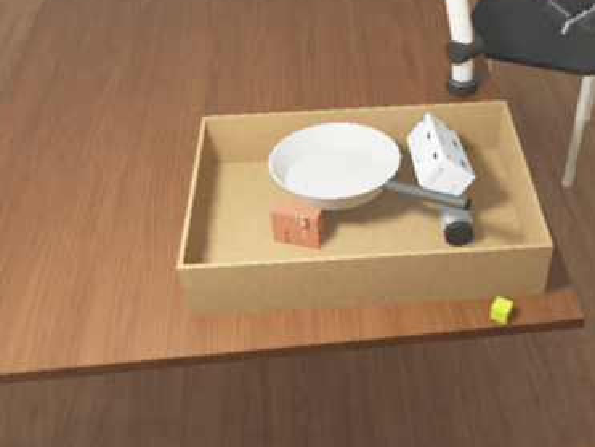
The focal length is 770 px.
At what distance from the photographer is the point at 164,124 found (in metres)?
1.730

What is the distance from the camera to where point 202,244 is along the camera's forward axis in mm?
1438

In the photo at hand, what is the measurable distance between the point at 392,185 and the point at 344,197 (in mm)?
88

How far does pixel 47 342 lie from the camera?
52.18 inches

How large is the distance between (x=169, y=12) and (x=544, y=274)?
130.0cm

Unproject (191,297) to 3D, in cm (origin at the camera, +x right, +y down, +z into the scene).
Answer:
(-17.2, 12.0, 129.9)

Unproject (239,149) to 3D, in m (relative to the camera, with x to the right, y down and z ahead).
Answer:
(-0.117, -0.151, 1.584)

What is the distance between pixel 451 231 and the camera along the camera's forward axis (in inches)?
53.48

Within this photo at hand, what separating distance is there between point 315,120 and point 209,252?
13.20 inches

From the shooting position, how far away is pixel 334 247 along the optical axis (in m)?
1.413

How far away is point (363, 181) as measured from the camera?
141.8 centimetres

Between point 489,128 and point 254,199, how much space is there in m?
0.496

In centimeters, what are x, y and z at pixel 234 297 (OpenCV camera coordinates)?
(-10.2, 12.1, 129.9)

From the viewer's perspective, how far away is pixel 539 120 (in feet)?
8.886

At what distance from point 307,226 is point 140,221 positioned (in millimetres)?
343

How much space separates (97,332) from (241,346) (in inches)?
9.69

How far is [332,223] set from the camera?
1.458 m

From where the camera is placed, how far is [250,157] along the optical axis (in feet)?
5.245
